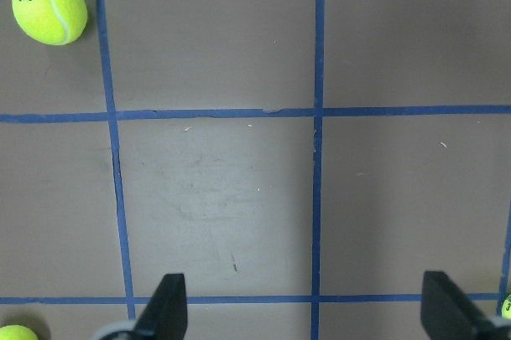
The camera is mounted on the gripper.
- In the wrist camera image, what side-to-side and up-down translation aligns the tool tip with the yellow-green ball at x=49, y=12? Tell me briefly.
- 23.6 centimeters to the left and 15.7 centimeters up, then it's aligned.
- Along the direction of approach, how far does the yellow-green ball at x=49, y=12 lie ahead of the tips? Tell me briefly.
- 25.0 centimeters.
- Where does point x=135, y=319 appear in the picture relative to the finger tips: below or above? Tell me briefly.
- Point x=135, y=319 appears below the finger tips in the picture.
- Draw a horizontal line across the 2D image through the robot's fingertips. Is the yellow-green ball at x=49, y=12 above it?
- Yes.
